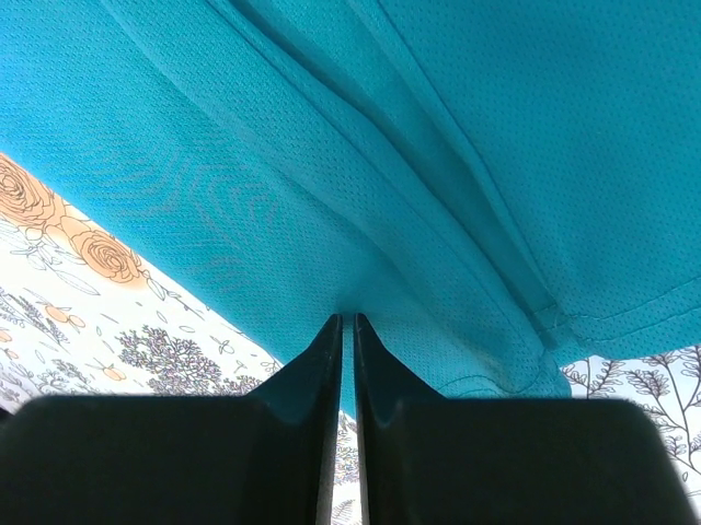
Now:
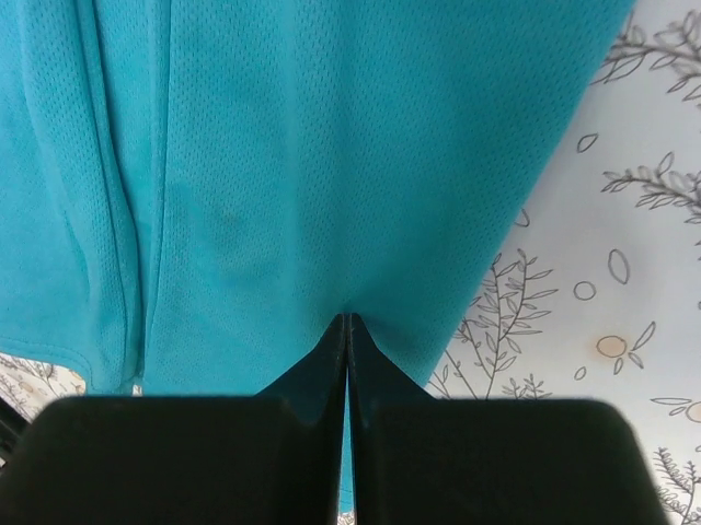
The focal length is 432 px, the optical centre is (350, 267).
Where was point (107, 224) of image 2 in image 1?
out of view
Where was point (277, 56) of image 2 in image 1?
out of view
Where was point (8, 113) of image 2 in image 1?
out of view
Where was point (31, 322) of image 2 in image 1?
out of view
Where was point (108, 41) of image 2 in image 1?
out of view
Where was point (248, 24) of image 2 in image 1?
out of view
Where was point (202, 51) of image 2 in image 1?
out of view
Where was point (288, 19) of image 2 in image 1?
out of view
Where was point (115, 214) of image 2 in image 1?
out of view
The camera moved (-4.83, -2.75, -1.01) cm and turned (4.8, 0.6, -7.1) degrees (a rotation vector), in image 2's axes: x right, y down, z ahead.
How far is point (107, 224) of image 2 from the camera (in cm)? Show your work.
In image 1: out of view, so can't triangulate
Depth: about 14.7 cm
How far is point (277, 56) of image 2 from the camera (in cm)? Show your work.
In image 1: out of view, so can't triangulate
Depth: about 10.6 cm
